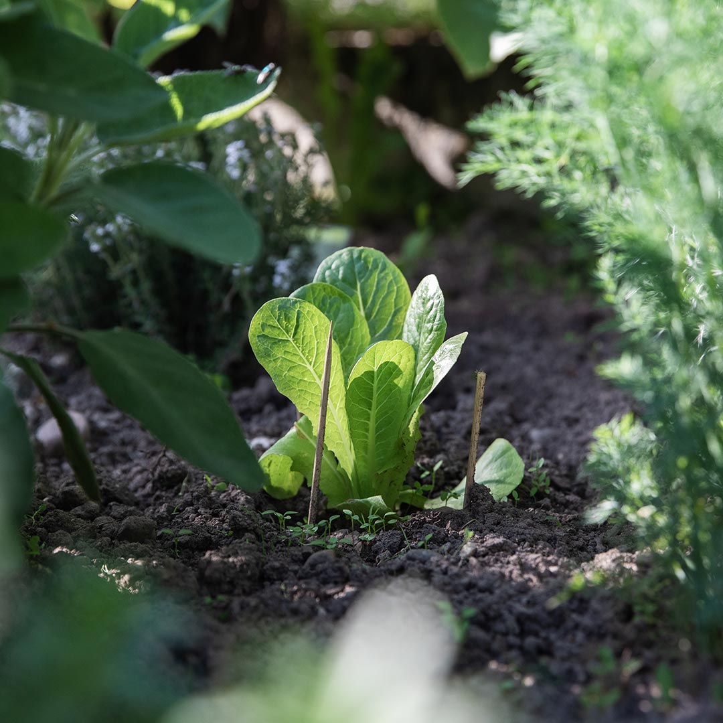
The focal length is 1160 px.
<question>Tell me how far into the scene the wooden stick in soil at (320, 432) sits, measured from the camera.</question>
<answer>about 23.9 inches</answer>
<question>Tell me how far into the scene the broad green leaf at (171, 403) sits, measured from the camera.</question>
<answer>about 21.2 inches</answer>
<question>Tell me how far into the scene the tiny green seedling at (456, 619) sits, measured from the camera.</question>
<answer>about 20.7 inches</answer>
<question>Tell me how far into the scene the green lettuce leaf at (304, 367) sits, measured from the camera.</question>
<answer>about 24.9 inches</answer>
